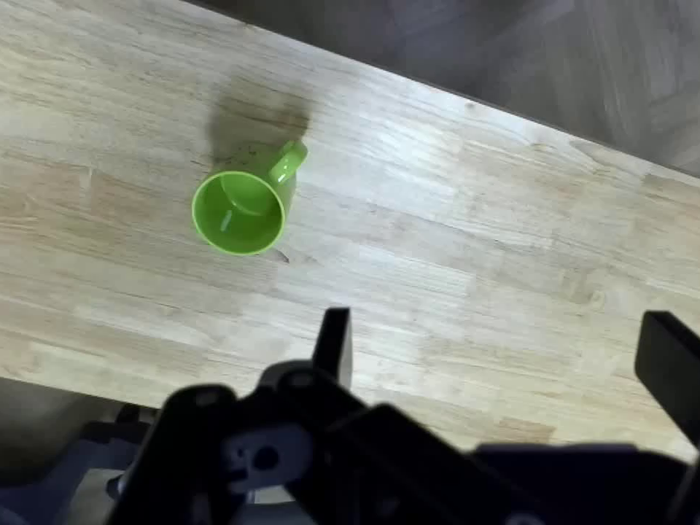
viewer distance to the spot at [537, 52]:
45.3 inches.
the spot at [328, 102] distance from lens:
21.6 inches.
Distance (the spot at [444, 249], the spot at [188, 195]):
11.6 inches.
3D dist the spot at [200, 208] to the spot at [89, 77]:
6.8 inches.
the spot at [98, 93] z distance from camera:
21.9 inches.
